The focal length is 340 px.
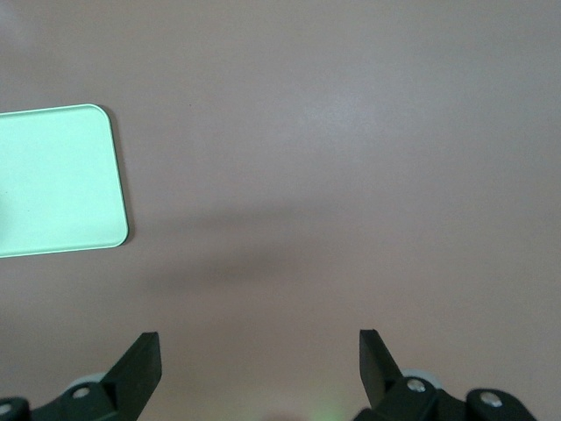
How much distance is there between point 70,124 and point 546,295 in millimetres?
950

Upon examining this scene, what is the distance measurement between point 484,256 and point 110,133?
2.400ft

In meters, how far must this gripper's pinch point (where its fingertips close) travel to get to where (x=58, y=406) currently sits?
0.085

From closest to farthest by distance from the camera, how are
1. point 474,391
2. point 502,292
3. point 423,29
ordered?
point 474,391 → point 423,29 → point 502,292

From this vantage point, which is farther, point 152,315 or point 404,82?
point 152,315

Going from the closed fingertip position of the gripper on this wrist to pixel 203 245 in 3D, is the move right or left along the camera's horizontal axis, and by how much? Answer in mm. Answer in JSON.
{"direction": "left", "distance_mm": 141}

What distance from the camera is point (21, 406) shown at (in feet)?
0.319

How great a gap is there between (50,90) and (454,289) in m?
0.841

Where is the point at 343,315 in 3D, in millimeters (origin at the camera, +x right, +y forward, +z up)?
(119, 665, -203)

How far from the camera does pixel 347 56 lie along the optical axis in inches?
23.08

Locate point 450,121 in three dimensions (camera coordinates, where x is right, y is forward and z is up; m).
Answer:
(0.298, 0.598, 0.160)

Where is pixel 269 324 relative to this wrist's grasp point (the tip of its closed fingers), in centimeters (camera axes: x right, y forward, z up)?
(-1.5, 51.0, -16.5)

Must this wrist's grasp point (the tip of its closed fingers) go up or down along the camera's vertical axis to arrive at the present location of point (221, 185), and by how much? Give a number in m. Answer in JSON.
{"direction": "up", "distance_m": 0.109}

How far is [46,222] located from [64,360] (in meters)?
0.298

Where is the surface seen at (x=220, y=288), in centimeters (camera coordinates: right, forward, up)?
(-12.2, 66.5, -14.9)

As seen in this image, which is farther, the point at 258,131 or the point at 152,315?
the point at 152,315

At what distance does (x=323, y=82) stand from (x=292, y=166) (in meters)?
0.155

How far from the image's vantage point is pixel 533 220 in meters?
0.621

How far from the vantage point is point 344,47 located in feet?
1.915

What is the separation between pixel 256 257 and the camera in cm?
65.2

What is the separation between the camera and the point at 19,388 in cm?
71.8

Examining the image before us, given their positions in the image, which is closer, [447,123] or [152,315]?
[447,123]

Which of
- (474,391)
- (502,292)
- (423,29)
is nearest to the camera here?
(474,391)

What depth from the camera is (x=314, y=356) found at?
26.83 inches

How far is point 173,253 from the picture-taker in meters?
0.657

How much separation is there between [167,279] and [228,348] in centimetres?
18.6

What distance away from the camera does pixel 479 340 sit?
66.3 centimetres
